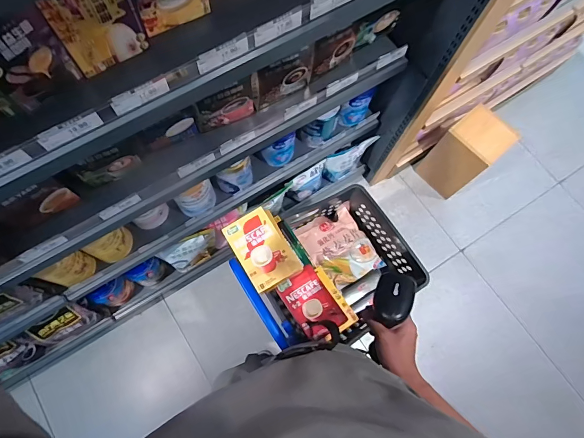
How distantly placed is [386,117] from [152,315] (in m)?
1.187

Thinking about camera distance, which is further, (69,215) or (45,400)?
(45,400)

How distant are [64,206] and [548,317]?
1875mm

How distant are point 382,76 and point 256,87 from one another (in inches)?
16.47

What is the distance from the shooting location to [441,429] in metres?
0.344

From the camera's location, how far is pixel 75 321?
1.194m

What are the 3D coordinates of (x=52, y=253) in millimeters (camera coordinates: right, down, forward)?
(-573, 82, 836)

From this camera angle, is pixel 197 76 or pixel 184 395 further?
pixel 184 395

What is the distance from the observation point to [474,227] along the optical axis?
166.8cm

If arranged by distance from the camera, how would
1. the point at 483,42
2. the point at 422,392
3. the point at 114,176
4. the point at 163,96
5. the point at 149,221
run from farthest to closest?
the point at 149,221, the point at 483,42, the point at 114,176, the point at 163,96, the point at 422,392

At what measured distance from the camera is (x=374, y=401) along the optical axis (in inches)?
15.80

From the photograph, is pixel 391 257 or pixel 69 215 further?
pixel 391 257

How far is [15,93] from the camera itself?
21.93 inches

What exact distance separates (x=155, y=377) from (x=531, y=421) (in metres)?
1.460

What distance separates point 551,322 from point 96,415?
1.912m

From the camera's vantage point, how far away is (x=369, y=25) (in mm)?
993

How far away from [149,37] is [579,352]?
6.268 ft

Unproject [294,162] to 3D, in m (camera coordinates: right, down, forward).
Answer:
(0.003, -0.187, 1.230)

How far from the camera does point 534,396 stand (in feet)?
4.694

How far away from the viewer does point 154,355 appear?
1.446m

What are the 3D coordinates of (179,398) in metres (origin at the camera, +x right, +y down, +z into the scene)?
(-0.449, 0.713, 1.407)

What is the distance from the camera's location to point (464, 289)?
159.4 centimetres

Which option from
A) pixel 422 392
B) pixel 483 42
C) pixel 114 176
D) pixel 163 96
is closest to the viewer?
pixel 422 392
